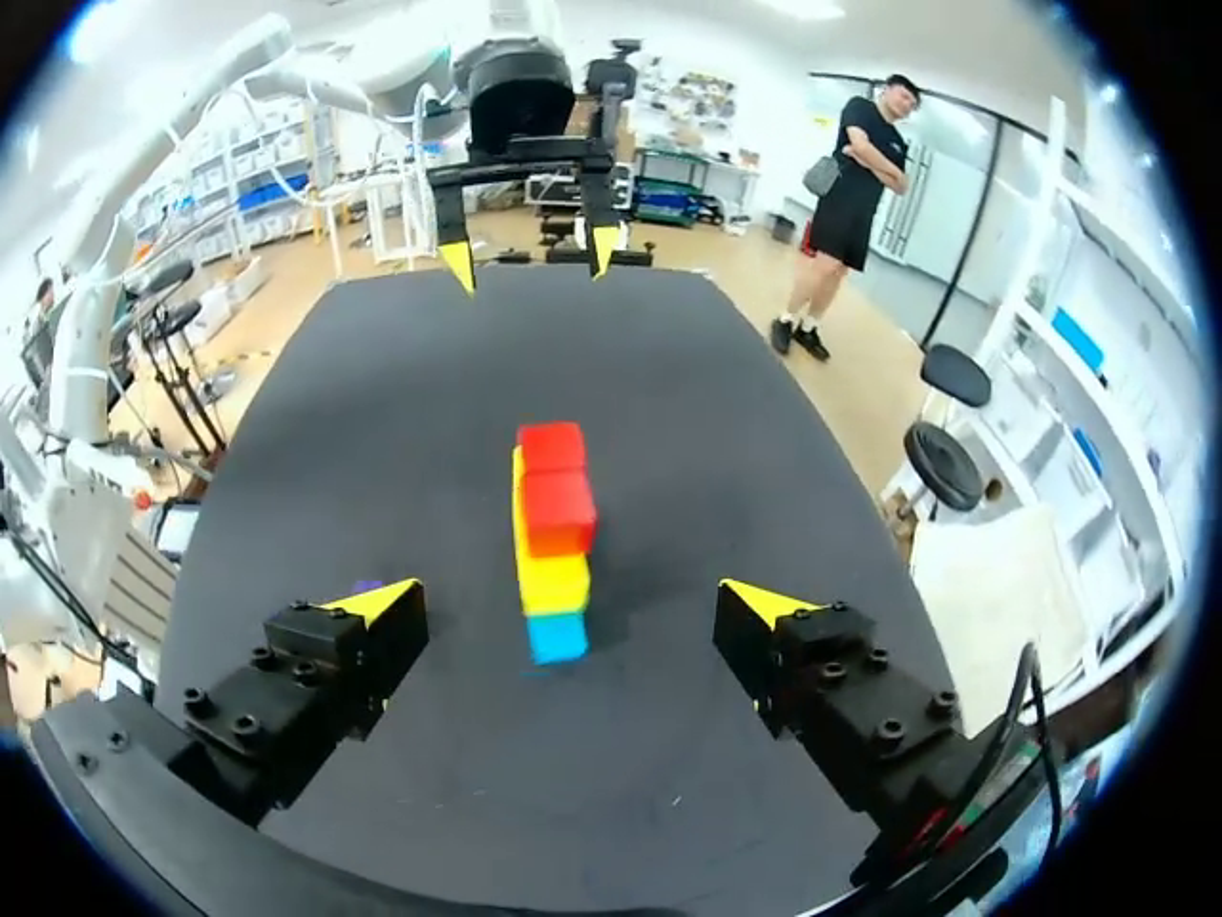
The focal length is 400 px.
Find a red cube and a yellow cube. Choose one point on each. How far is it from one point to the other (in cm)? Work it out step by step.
Red cube: pixel (558, 501), depth ≈ 17.4 cm
Yellow cube: pixel (554, 583), depth ≈ 17.8 cm
Difference in the image plane ≈ 3.9 cm
Depth difference = 17.8 - 17.4 = 0.4 cm
Distance = √(difference in the image plane² + depth difference²) = √(3.9² + 0.4²) = 3.9 cm
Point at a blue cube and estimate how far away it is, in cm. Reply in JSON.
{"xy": [558, 635], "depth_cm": 21.4}
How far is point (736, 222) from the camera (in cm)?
381.4
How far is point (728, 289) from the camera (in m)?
2.597
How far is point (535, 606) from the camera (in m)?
0.188
